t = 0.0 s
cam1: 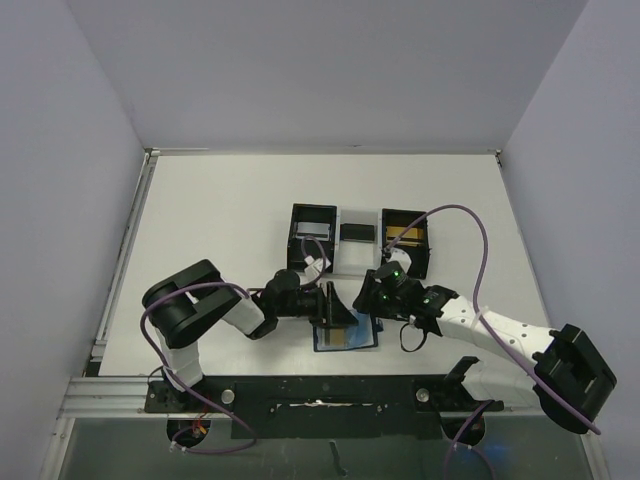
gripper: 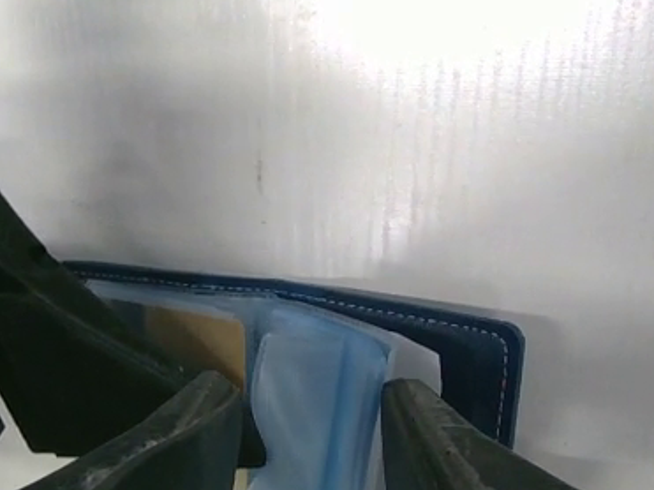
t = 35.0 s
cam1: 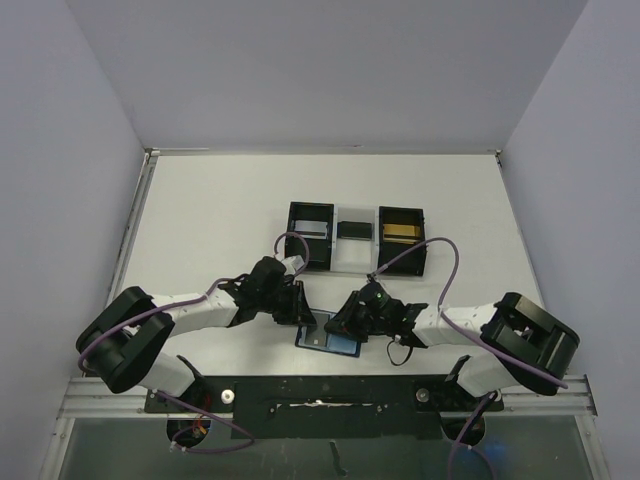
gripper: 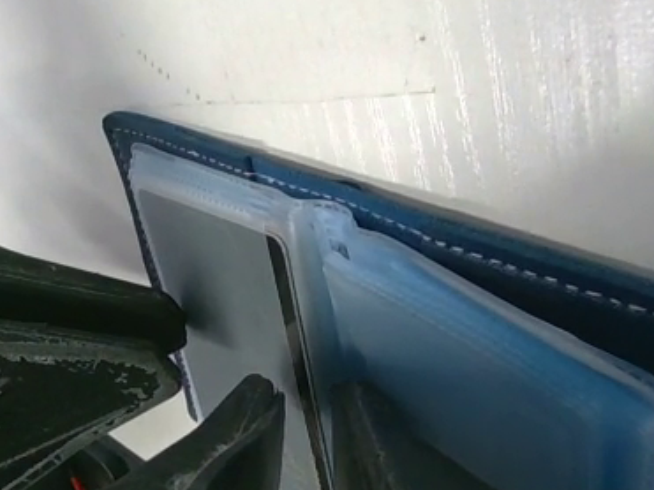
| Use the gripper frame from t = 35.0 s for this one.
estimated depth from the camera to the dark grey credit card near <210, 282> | 15.8 cm |
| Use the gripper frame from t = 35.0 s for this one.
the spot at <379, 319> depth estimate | 11.6 cm |
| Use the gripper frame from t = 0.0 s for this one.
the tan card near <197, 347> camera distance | 20.8 cm |
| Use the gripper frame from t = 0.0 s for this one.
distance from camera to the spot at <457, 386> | 18.2 cm |
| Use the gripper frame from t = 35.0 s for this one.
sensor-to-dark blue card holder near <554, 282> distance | 9.4 cm |
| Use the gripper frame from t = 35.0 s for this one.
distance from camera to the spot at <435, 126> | 10.5 cm |
